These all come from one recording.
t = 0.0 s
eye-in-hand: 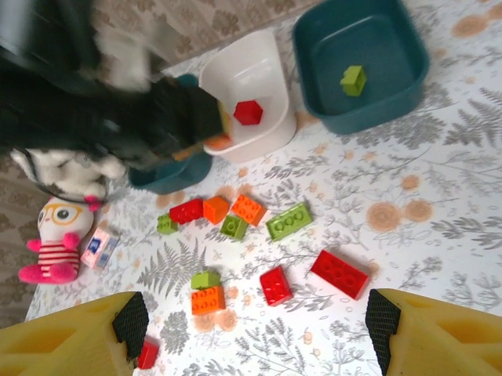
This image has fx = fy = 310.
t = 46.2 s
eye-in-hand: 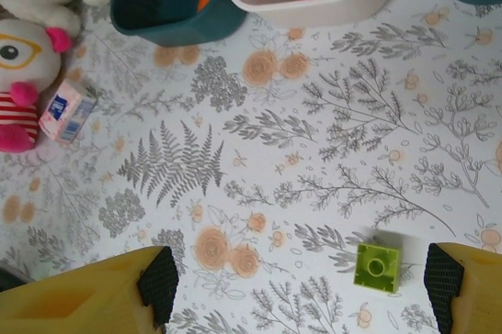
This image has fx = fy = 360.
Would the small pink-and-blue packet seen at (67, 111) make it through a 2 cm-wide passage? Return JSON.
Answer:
{"value": false}
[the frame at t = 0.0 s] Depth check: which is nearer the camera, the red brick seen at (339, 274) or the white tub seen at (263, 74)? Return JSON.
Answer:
{"value": "red brick"}
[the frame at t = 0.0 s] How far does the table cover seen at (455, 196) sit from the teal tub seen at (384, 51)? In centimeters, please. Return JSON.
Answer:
{"value_cm": 26.1}
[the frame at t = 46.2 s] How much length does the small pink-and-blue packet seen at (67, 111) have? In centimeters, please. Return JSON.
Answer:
{"value_cm": 7.9}
